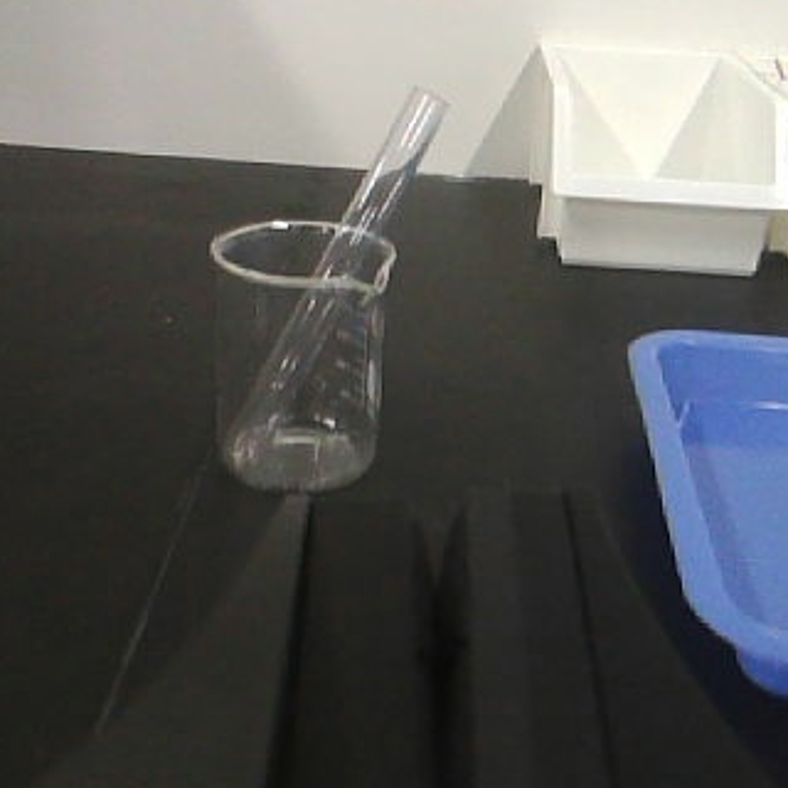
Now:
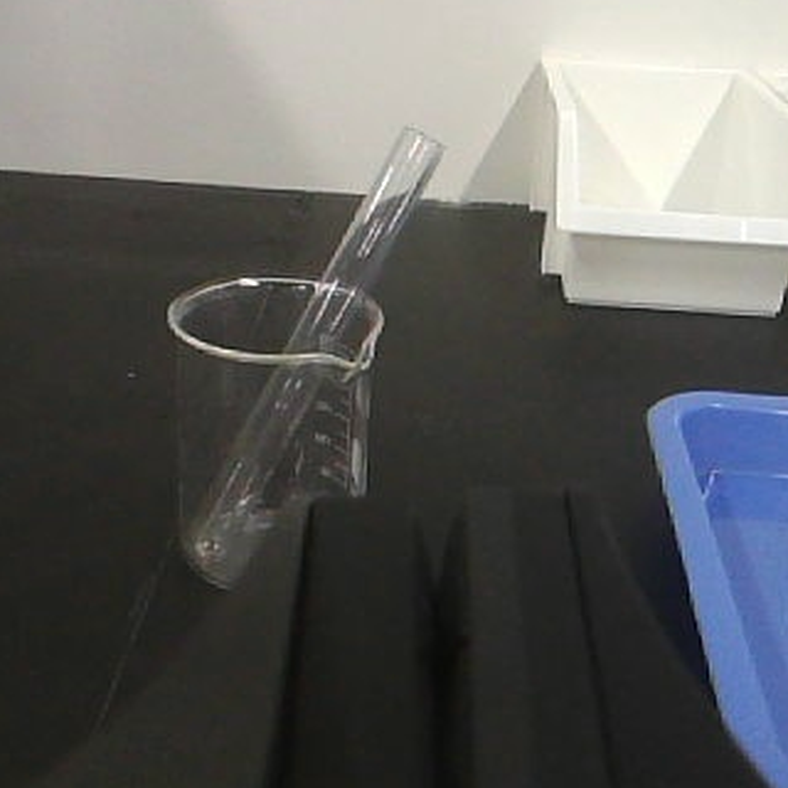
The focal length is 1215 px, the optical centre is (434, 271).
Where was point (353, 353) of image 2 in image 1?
[370, 278]
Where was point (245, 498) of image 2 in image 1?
[274, 414]
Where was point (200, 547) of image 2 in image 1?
[236, 456]
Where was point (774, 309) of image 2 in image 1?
[751, 269]
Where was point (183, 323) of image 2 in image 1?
[224, 254]
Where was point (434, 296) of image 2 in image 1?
[440, 257]
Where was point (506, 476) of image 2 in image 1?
[503, 403]
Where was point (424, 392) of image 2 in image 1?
[431, 336]
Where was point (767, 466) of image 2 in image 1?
[735, 395]
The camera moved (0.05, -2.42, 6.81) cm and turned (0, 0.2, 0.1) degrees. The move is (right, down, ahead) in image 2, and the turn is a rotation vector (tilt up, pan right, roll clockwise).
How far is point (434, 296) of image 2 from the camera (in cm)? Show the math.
In image 1: (440, 257)
Lens distortion: small
Corrected for the turn = (440, 257) rotated by (0, -0.2, -0.1) degrees = (436, 257)
Parallax in y = 257 - 296 = -39 px
Pixels from centre = 257 - 271 = -14 px
Depth = (focal length × move down - pixels from centre × move ahead) / parallax = (1215 × (-2.42) - (-14) × 6.81) / (-39) = (-2940.3 - (-95.34)) / (-39) = -2844.96 / (-39) = 72.9 cm
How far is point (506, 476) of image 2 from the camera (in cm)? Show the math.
In image 1: (503, 403)
Lens distortion: small
Corrected for the turn = (503, 403) rotated by (0, -0.2, -0.1) degrees = (499, 403)
Parallax in y = 403 - 476 = -73 px
Pixels from centre = 403 - 271 = 132 px
Depth = (focal length × move down - pixels from centre × move ahead) / parallax = (1215 × (-2.42) - 132 × 6.81) / (-73) = (-2940.3 - 898.92) / (-73) = -3839.22 / (-73) = 52.6 cm
